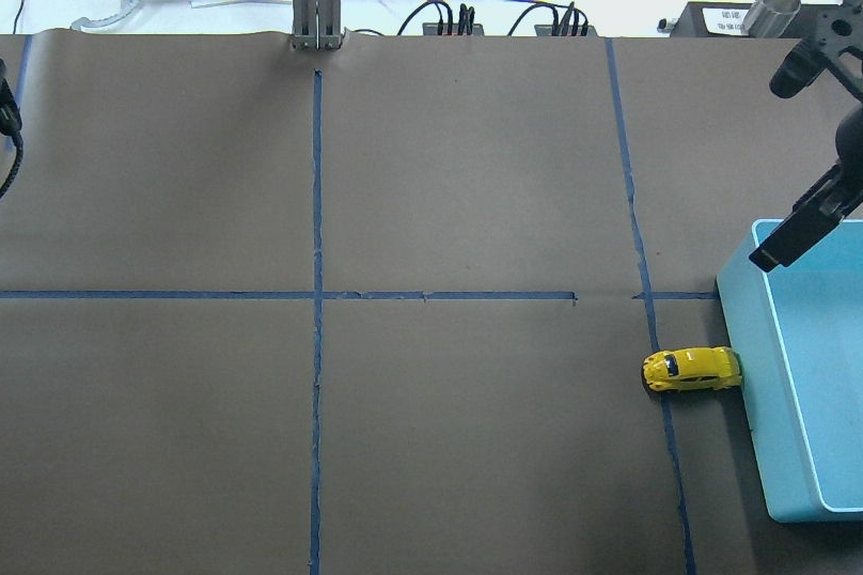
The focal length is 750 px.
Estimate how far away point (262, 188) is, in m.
0.947
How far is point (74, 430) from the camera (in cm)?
83.2
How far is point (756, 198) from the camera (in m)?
0.948
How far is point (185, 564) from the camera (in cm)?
78.7
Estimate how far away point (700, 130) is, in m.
0.984
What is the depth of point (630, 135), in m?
0.985
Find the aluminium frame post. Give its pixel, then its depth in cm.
(316, 25), 99.3 cm
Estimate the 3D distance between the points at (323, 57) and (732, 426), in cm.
70.2
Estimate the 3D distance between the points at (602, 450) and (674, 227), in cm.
31.6
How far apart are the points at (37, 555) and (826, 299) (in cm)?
95.1
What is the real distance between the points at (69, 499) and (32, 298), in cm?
25.3
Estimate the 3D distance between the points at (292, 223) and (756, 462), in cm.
60.3
